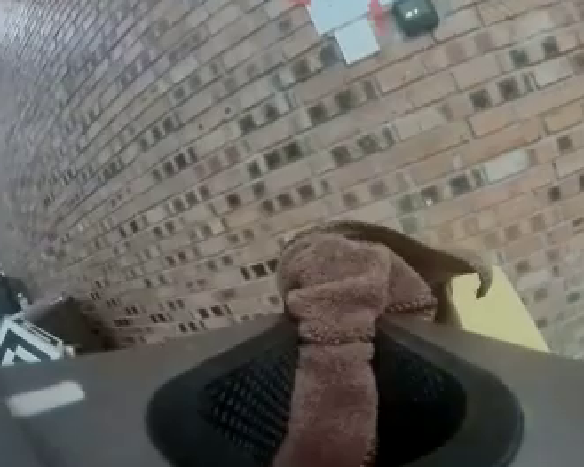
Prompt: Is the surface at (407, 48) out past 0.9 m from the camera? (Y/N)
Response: N.

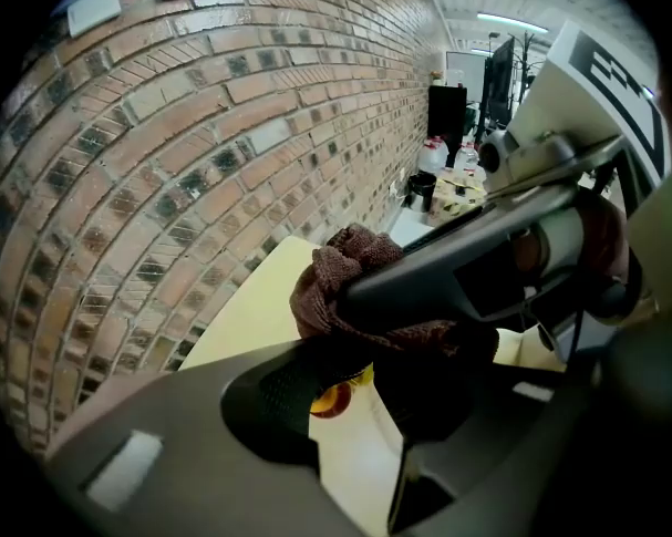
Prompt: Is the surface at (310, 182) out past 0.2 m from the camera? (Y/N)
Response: Y.

